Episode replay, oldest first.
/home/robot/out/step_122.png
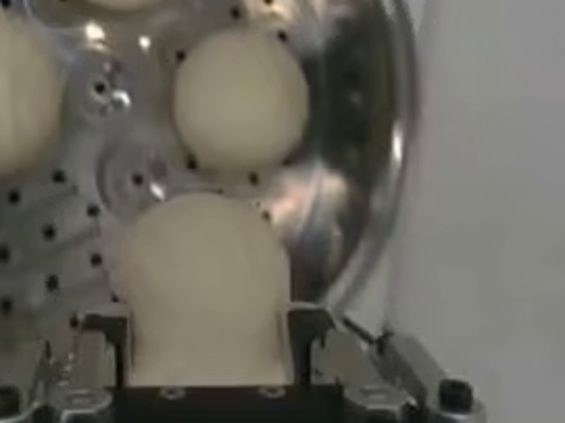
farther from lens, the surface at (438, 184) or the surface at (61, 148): surface at (438, 184)
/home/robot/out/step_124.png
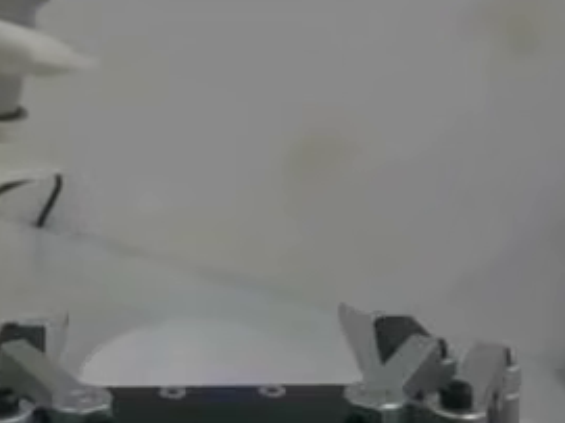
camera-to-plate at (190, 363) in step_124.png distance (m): 0.448
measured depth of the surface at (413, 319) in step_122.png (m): 0.597
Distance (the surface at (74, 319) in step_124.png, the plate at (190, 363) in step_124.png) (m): 0.106
